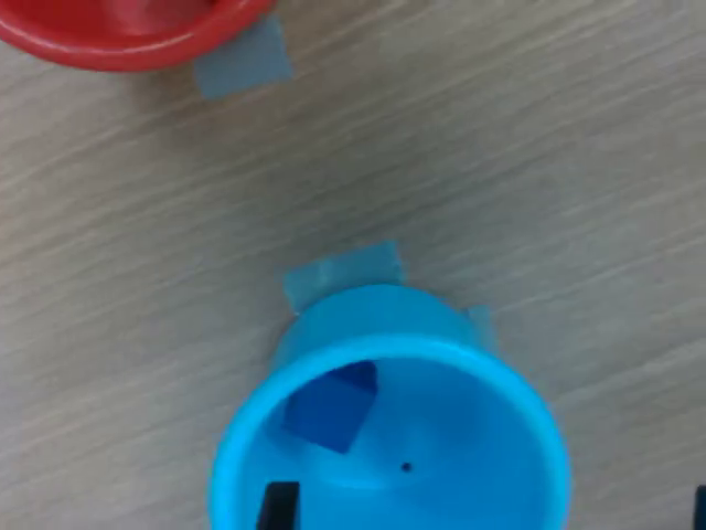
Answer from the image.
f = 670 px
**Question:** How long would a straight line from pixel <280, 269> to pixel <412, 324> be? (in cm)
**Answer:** The Euclidean distance from pixel <280, 269> to pixel <412, 324> measures 7.4 centimetres.

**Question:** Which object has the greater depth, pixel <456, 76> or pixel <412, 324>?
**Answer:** Depth comparison of pixel <456, 76> and pixel <412, 324>: the farther is pixel <456, 76>.

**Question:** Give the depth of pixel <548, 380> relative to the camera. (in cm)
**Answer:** From where the picture was taken, pixel <548, 380> is about 26.1 centimetres away.

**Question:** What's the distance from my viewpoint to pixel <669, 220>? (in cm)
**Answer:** The distance from the camera to pixel <669, 220> is 24.4 centimetres.

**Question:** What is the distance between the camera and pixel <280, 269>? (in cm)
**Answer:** Pixel <280, 269> sits 24.6 centimetres from the camera.

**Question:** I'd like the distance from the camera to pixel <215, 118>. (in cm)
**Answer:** The estimated depth of pixel <215, 118> from the camera is 23.0 centimetres.

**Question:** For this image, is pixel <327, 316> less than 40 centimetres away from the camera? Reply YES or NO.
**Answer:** YES.

